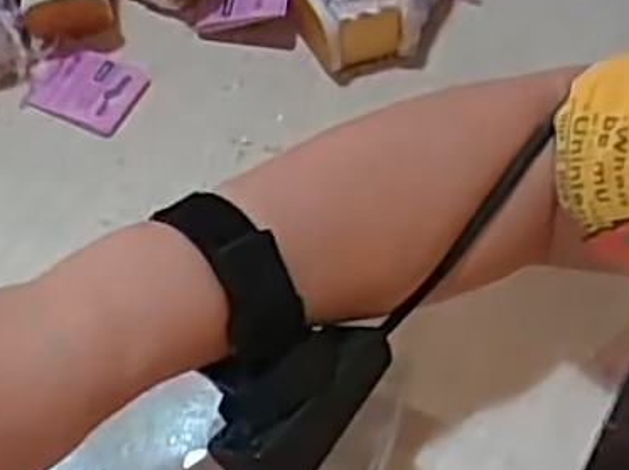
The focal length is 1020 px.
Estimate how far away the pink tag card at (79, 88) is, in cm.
57.4
